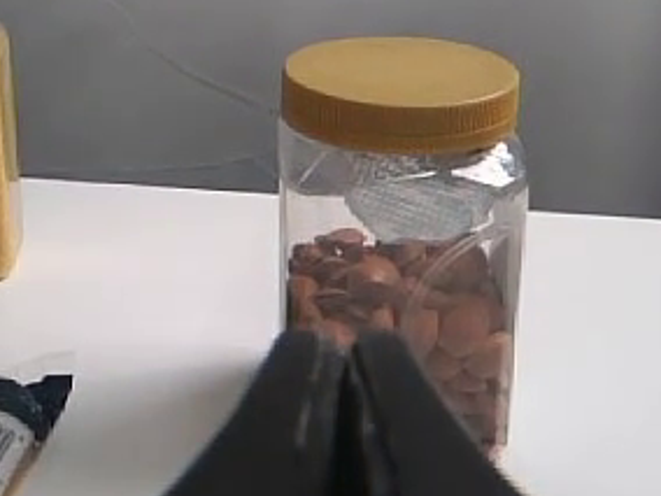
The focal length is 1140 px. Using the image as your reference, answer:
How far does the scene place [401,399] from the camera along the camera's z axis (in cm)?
10.1

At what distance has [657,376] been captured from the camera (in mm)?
551

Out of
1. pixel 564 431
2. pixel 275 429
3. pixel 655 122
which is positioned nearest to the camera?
pixel 275 429

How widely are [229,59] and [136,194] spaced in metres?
0.265

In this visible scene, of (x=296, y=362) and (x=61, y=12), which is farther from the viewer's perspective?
(x=61, y=12)

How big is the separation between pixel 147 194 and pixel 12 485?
0.969 feet

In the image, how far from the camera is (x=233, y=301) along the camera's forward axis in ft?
1.971

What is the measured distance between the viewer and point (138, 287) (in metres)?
0.614

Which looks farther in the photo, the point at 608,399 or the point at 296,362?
the point at 608,399

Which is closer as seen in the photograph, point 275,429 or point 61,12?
point 275,429

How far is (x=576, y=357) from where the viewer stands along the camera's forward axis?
561mm

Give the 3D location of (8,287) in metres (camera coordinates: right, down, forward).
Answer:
(-0.170, 0.020, 0.610)

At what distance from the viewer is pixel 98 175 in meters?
1.005

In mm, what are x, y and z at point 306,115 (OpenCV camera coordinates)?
(-9, -49, 422)

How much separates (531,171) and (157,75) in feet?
1.076

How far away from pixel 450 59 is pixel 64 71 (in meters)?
0.586

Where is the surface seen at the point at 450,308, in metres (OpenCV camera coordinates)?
(0.046, 0.023, 0.444)

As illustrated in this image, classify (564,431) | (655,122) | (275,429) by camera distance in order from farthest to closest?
(655,122), (564,431), (275,429)

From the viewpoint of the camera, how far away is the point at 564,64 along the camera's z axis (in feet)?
3.042

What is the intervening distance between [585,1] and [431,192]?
54.0 cm

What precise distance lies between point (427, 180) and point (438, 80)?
0.041m

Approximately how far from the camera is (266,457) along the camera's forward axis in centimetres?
9.0

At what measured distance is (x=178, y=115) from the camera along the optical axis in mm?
977
